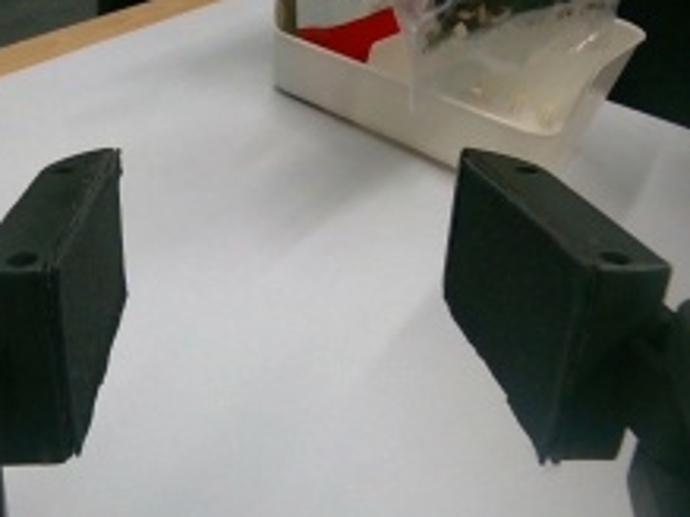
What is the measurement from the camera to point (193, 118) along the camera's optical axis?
0.474 metres

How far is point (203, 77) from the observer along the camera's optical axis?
20.82 inches

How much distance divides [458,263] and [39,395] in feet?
0.216

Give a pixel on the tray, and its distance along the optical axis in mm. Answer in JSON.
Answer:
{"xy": [379, 92], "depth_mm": 473}

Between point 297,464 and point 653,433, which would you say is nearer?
point 653,433

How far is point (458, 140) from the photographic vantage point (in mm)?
460

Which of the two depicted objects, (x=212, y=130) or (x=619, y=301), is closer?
(x=619, y=301)

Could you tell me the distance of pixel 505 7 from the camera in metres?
0.347

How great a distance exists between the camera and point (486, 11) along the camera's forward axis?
341 mm

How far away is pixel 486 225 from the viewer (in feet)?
0.337

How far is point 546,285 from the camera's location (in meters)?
0.089

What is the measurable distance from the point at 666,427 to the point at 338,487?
0.683 ft

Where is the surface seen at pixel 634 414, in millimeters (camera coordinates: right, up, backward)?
(33, -18, -85)

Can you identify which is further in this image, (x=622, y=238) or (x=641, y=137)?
(x=641, y=137)

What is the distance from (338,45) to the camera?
49.4cm

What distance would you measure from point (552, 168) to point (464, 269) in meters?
0.389

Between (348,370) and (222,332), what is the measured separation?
0.061m

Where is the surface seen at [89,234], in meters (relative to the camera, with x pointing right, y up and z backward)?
(-0.033, 0.003, -0.085)
